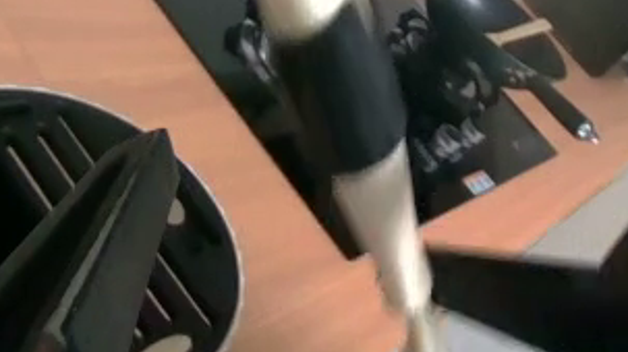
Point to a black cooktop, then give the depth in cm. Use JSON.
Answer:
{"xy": [216, 5], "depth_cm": 84.9}

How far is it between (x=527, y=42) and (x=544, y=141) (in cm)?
20.9

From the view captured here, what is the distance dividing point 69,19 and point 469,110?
593 mm

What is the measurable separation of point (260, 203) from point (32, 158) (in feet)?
1.329

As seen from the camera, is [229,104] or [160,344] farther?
[229,104]

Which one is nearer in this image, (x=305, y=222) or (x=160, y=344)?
(x=160, y=344)

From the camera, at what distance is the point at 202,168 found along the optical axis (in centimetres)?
63.1

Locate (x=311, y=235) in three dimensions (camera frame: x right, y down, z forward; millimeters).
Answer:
(-1, 59, 674)

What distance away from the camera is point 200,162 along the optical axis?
633 mm

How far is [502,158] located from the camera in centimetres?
102.9

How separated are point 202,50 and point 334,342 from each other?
14.26 inches

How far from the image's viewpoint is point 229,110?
0.726 m

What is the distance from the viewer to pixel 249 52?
2.636ft

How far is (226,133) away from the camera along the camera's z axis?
69.5 cm

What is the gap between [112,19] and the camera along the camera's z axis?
706mm

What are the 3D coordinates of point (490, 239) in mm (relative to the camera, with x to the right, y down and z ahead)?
(225, 81, 839)

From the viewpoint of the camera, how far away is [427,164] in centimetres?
88.5
